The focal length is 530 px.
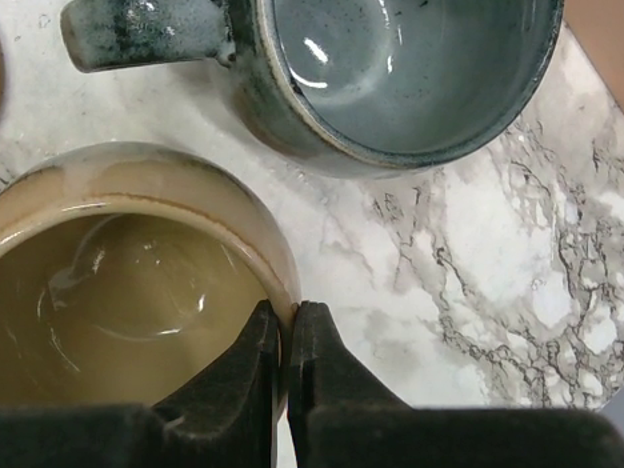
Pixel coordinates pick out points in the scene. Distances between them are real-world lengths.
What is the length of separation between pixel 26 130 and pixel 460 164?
7.09 inches

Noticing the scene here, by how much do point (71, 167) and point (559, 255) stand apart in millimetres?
236

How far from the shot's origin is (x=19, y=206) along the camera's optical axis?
0.391ft

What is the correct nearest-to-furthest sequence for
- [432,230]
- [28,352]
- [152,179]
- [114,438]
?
[114,438] → [152,179] → [28,352] → [432,230]

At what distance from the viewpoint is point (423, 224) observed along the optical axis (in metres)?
0.245

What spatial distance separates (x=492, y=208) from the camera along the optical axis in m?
0.252

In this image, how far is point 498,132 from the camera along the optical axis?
137 millimetres

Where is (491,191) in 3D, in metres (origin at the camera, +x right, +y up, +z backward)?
(0.086, 0.020, -0.250)

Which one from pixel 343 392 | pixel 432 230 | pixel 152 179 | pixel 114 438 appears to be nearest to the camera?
pixel 114 438

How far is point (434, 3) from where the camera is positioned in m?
0.188

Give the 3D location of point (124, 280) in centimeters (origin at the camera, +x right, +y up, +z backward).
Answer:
(-6.2, -1.6, -17.4)

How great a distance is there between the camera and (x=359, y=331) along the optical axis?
25.1cm

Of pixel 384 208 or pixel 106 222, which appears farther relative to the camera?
pixel 384 208

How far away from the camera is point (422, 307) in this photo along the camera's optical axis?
0.842 feet

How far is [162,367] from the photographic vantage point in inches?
6.97

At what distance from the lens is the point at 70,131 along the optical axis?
0.196 meters

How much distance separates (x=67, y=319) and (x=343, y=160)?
0.333ft

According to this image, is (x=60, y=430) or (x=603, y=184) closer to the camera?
(x=60, y=430)

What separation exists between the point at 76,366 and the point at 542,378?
24.1 centimetres

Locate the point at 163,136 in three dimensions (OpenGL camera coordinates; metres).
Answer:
(-0.058, 0.038, -0.205)

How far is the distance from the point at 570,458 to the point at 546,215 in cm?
25.2

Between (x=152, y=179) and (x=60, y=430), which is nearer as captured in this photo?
(x=60, y=430)
